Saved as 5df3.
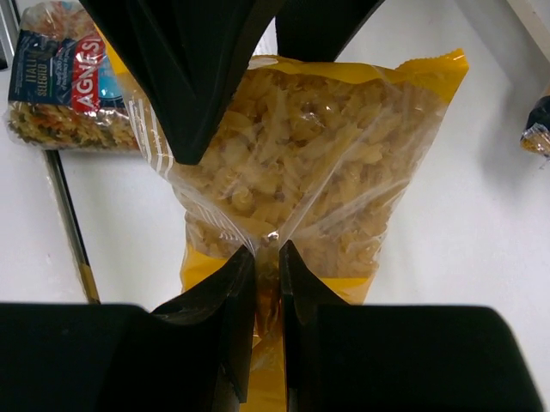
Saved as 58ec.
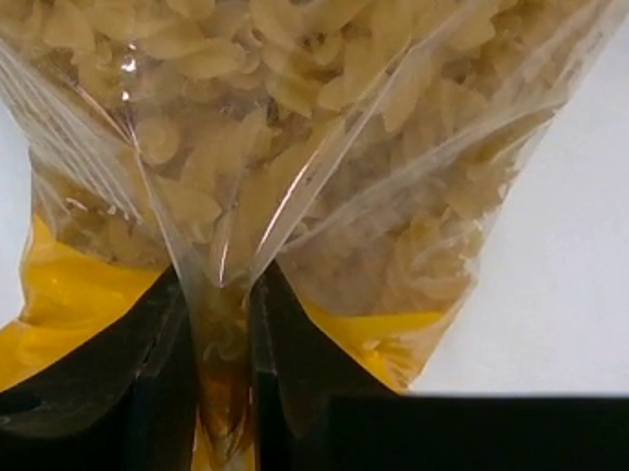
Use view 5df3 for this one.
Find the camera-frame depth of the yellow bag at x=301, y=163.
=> Looks like 6.1 inches.
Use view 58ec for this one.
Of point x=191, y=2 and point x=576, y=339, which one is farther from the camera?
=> Point x=576, y=339 is the more distant one.
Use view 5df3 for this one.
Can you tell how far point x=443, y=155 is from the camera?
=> About 14.6 inches.
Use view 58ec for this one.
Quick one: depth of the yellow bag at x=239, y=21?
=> Estimated at 5.2 inches.
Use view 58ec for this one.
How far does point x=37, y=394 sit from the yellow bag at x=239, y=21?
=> Roughly 3.2 inches in a straight line.
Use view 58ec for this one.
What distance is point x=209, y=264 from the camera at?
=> 5.1 inches, roughly.
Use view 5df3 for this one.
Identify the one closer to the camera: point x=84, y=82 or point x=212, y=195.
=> Point x=212, y=195.
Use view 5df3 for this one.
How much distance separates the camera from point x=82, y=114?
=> Close to 11.3 inches.
